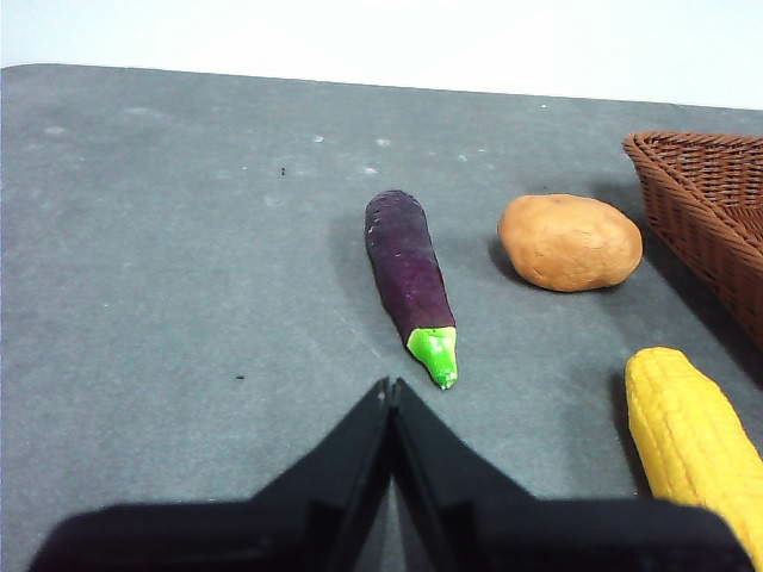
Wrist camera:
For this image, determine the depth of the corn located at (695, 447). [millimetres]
217 mm

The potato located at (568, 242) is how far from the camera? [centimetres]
33.2 cm

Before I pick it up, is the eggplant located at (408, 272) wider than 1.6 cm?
yes

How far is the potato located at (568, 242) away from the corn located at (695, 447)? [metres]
0.148 m

